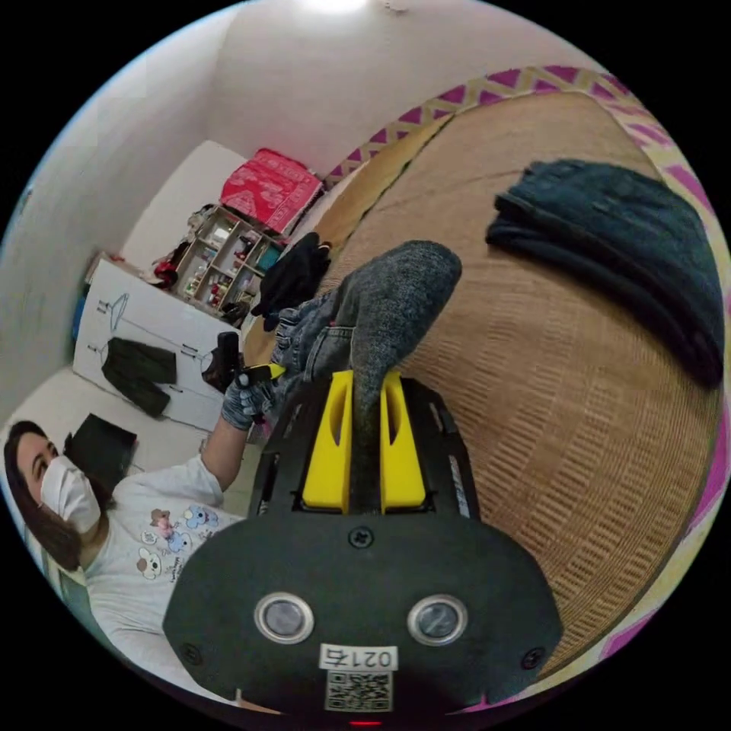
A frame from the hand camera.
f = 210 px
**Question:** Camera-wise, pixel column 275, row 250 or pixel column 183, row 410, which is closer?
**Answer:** pixel column 183, row 410

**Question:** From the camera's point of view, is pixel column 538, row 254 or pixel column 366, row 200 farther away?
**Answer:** pixel column 366, row 200

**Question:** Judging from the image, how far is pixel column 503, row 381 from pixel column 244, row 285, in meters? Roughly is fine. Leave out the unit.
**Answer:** 3.2

